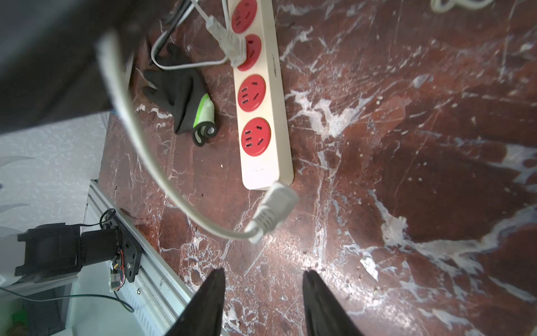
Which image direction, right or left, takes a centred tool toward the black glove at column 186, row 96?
left
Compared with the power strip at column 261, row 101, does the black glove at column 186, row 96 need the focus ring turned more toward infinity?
yes
